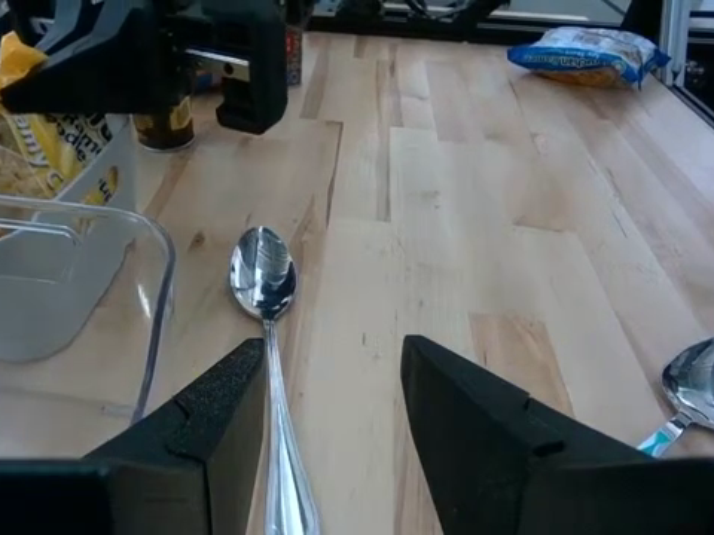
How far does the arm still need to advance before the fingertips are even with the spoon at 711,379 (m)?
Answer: 0.10
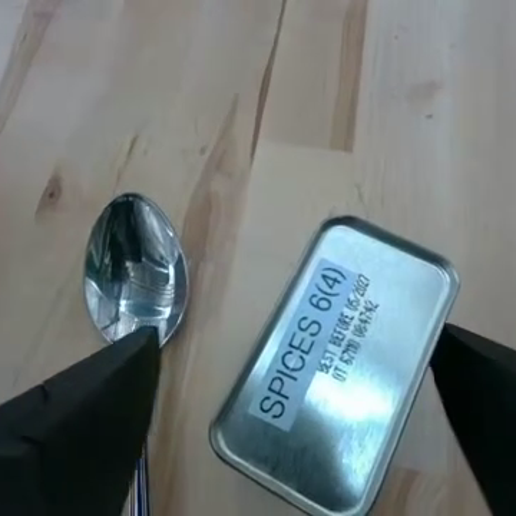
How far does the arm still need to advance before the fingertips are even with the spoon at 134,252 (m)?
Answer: 0.06
